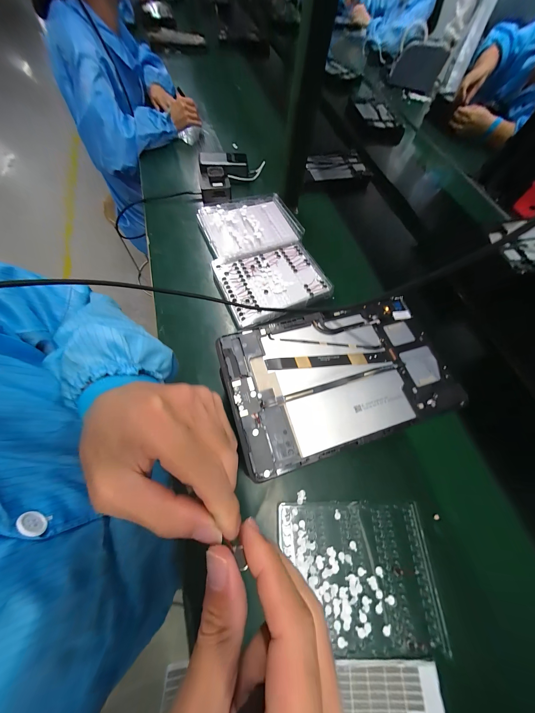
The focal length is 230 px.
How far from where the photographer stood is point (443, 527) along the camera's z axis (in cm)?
48.6

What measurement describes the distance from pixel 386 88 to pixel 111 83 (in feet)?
3.934

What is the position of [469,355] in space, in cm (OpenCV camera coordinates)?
(49.1, -0.2, 55.2)

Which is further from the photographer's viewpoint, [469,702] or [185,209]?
[185,209]

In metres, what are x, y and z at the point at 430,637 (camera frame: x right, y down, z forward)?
(0.206, 0.357, 0.287)

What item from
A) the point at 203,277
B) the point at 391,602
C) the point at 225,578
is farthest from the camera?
the point at 203,277

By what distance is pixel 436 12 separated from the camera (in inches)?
52.48

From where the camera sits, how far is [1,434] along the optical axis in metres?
0.176

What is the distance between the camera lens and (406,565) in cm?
31.6

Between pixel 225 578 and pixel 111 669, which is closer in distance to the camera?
pixel 225 578

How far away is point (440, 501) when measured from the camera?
1.692 feet

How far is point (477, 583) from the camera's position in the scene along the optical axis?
415 mm

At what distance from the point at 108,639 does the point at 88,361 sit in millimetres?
273

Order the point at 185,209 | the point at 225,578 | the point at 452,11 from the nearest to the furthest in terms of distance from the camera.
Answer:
the point at 225,578, the point at 185,209, the point at 452,11

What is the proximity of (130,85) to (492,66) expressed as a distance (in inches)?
51.18

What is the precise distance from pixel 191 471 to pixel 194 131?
1.077 meters

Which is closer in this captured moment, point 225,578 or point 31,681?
point 225,578

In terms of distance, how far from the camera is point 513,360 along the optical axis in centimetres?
50.3

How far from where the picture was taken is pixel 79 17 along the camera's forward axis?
1.880ft

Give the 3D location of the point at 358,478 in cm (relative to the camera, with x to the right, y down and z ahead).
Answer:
(14.1, 18.9, 35.2)

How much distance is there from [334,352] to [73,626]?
317mm

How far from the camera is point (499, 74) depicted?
0.881m

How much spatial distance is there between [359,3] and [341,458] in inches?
104.77
